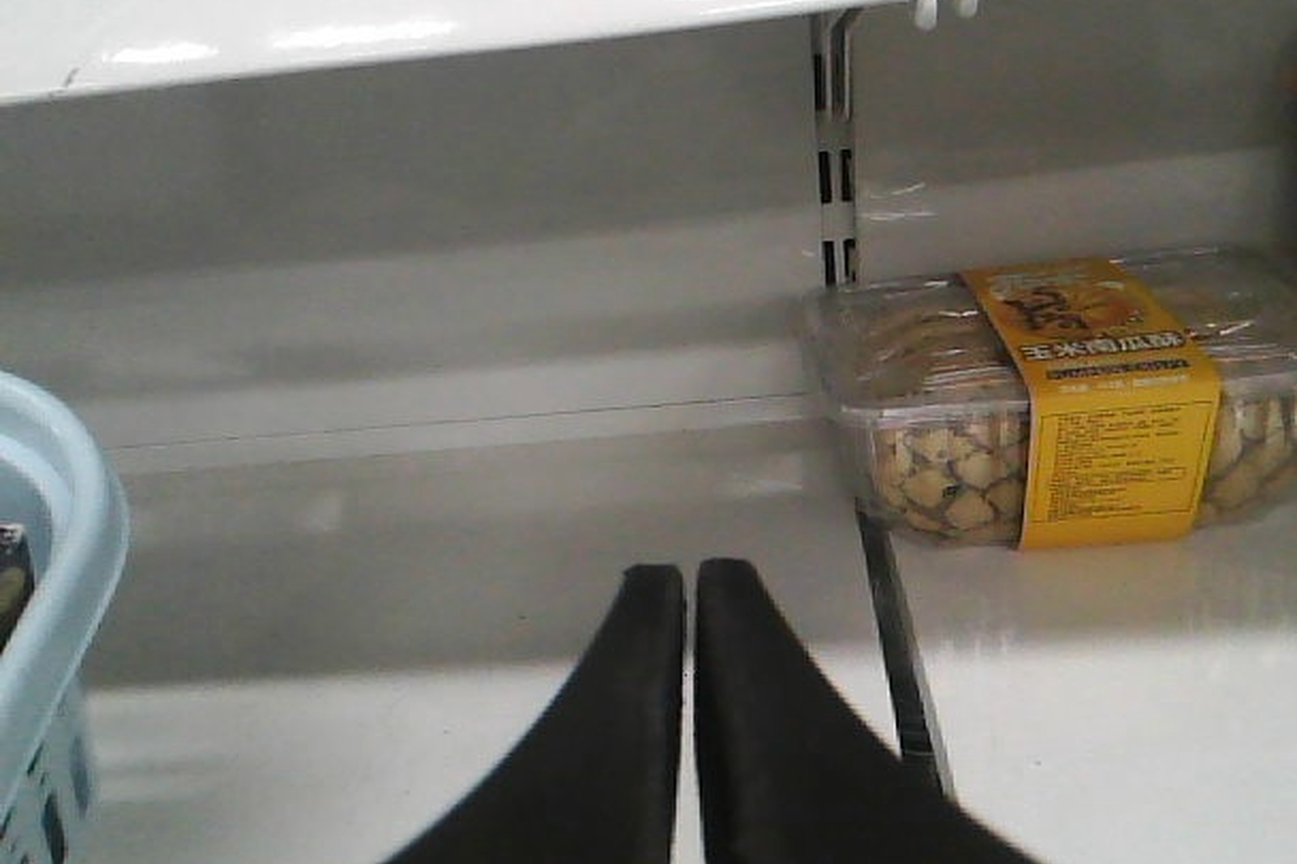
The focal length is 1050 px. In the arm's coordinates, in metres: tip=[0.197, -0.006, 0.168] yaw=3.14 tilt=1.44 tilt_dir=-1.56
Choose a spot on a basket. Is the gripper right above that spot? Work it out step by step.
Basket: pixel (58, 487)
Spot straight below the gripper: below the image
Error right in the image: about -0.158 m
Error up in the image: about 0.123 m
Image right, in the arm's axes = (cos(yaw), sin(yaw)) = (cos(3.14), sin(3.14)) = (-1.000, 0.002)
Image up, in the arm's axes = (-sin(yaw), cos(yaw)) = (-0.002, -1.000)
Move = error right * image right + error up * image up = -0.158 * (-1.000, 0.002) + 0.123 * (-0.002, -1.000) = (0.158, -0.123) m
New position = tip + move = (0.197, -0.006) + (0.158, -0.123) = (0.355, -0.129) m
Length of the move = sqrt(0.158^2 + (-0.123)^2) = 0.200 m
Lined up (within 0.02 m)? 0.200 >= 0.02, so no
